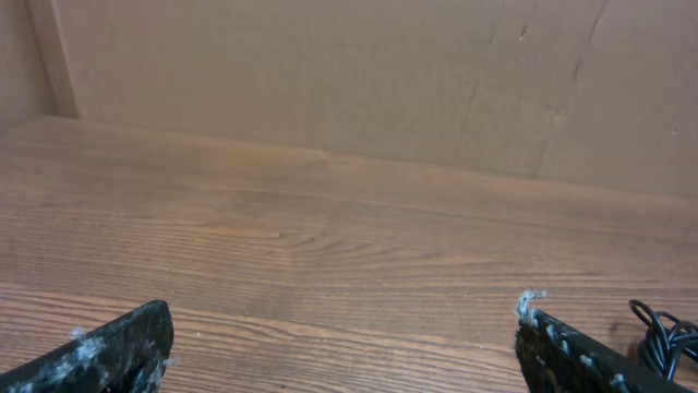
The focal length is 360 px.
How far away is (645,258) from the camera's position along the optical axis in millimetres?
444

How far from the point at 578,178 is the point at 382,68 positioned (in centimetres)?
40.3

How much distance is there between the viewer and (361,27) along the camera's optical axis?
52.9 cm

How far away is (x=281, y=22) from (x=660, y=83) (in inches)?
23.25

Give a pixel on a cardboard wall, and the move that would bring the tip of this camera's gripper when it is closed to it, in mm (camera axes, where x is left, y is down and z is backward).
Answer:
(326, 75), offset (37, -227, -471)

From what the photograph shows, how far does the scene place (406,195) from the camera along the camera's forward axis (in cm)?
51.3

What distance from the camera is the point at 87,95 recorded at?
0.607 metres

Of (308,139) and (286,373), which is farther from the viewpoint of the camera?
(308,139)

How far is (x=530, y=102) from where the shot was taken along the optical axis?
56.9 centimetres

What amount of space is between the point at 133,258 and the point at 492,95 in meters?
0.542

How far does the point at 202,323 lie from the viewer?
28.9 centimetres

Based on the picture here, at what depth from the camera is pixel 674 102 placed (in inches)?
21.94

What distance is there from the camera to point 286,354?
0.900 feet

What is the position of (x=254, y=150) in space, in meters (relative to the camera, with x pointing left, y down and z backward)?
(0.160, -0.078, -0.592)

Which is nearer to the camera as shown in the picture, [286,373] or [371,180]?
[286,373]

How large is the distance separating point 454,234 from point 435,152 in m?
0.218

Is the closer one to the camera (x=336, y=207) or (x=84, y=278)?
(x=84, y=278)

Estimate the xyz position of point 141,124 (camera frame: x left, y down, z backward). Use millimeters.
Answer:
(373, -128, -628)
